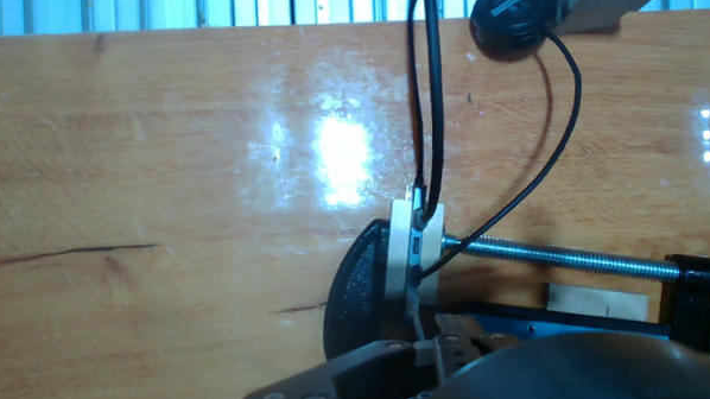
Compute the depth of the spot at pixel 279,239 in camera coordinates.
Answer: Roughly 0.42 metres
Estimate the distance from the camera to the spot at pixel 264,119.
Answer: Roughly 0.42 metres
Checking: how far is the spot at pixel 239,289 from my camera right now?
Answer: Roughly 0.42 metres
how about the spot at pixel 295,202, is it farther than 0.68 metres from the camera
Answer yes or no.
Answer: No
